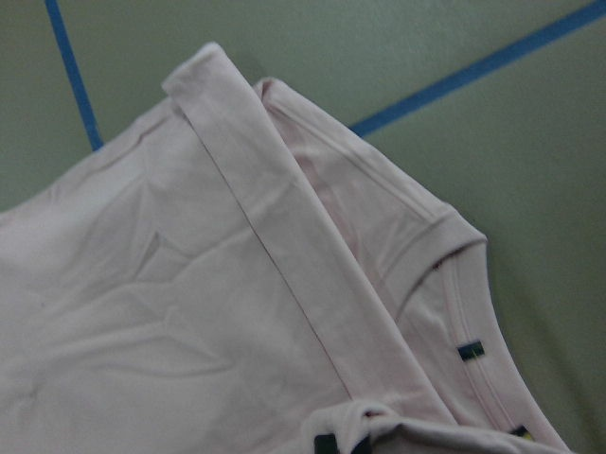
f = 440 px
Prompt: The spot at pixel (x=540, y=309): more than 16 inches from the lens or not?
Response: no

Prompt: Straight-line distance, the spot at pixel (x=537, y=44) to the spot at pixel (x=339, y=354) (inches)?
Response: Estimated: 8.1 inches.

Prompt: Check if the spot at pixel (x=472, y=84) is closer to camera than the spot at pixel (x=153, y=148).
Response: yes

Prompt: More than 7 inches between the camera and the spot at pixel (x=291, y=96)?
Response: yes

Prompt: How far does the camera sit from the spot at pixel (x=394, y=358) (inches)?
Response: Estimated at 9.3 inches.

